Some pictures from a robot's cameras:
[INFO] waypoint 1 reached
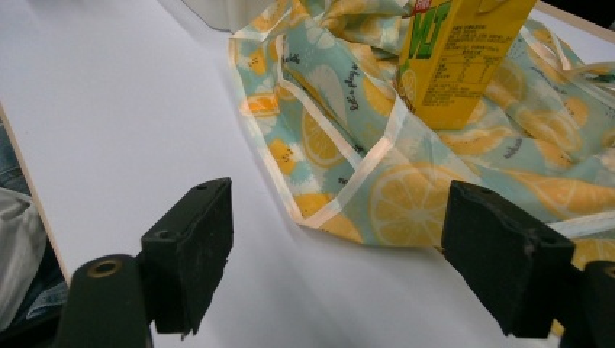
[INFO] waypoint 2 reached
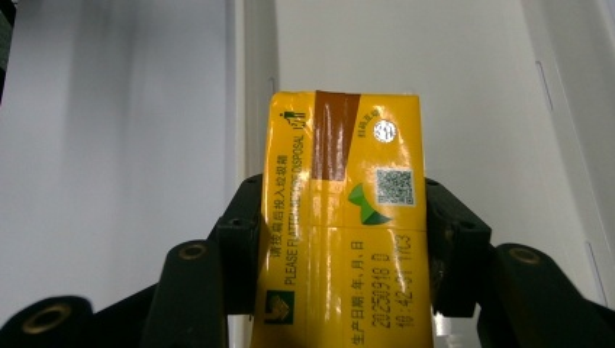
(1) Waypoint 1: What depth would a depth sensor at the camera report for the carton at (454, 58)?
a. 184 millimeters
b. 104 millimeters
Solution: a.
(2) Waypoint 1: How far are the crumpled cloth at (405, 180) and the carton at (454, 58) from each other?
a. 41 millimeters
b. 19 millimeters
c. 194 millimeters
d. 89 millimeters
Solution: d.
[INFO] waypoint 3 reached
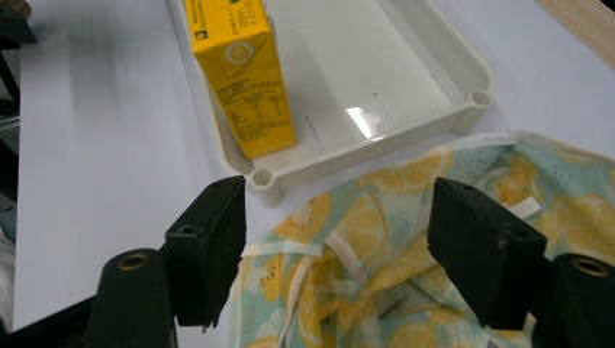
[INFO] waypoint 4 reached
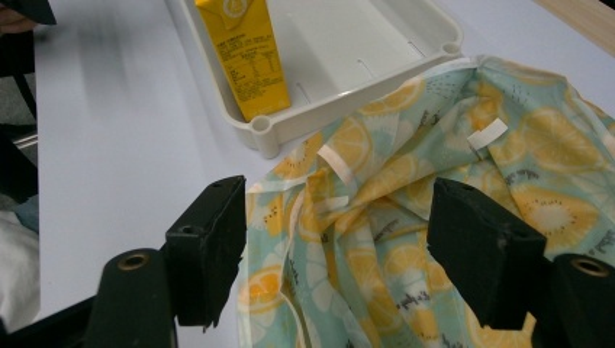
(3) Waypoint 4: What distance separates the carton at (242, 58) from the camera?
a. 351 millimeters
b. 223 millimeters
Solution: b.
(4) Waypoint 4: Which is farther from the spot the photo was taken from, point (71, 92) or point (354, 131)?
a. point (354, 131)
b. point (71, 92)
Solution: b.
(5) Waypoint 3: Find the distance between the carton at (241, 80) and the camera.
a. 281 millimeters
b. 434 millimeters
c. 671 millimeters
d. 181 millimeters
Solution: d.
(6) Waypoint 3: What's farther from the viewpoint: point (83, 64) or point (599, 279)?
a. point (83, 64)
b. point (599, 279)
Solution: a.
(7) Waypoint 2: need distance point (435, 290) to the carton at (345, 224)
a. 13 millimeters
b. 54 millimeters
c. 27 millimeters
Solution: c.
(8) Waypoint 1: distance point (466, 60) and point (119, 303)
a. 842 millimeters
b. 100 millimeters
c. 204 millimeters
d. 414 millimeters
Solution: c.
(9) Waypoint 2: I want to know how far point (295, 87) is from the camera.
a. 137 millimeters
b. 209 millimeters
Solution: b.
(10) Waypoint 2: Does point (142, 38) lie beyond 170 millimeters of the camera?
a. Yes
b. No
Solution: a.
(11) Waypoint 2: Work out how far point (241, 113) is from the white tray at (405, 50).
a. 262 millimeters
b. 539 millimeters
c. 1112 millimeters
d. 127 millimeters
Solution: d.
